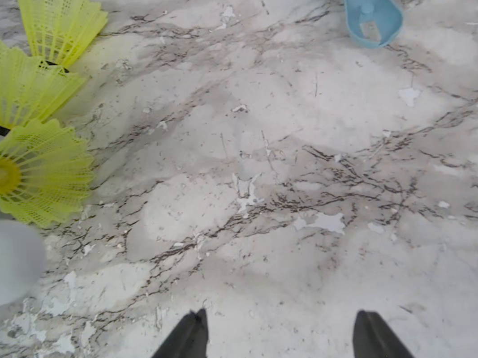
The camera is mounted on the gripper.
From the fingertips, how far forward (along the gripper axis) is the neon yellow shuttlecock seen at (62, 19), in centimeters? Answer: Looks like 18.7 centimeters.
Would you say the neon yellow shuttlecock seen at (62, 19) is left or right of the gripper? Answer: Left!
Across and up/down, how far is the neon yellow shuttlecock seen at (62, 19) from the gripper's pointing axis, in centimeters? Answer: Move 16.2 centimeters to the left and 7.6 centimeters up.
